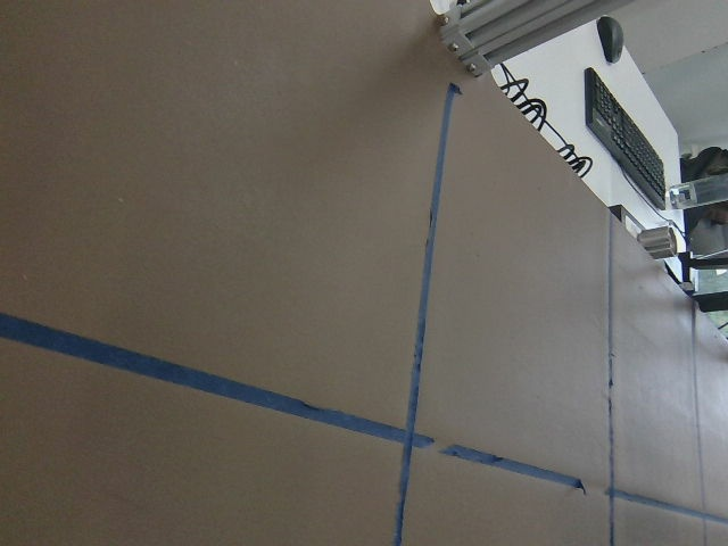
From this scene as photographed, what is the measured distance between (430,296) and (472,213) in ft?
0.379

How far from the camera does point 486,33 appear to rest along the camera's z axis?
0.507 metres

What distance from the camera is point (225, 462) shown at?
0.994 ft

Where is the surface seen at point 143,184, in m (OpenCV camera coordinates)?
(-0.122, -0.050, 0.292)

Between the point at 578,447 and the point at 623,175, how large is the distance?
72.7 centimetres

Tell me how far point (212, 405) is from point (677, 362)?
2.980ft

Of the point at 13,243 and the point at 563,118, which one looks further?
the point at 563,118

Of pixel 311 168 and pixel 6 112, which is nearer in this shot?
pixel 6 112

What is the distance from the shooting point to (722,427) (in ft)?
3.598

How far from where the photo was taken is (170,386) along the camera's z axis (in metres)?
0.287

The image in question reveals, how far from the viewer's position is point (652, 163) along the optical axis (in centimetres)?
127.0

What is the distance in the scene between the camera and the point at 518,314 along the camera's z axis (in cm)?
56.2

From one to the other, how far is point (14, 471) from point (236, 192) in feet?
0.614

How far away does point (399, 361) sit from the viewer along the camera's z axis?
42.0 cm

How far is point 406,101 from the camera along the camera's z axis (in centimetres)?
47.5

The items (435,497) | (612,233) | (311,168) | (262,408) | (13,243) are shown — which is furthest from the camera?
(612,233)

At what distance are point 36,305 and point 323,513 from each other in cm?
21.4

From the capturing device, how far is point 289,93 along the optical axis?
377mm

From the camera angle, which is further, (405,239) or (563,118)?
(563,118)

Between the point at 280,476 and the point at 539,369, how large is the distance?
352 millimetres

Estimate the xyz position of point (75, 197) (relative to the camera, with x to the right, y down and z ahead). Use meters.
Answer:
(-0.146, -0.040, 0.266)

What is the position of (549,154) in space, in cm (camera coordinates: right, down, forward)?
(23.8, -15.7, 67.9)

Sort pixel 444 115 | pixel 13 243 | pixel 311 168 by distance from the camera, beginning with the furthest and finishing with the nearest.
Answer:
pixel 444 115, pixel 311 168, pixel 13 243
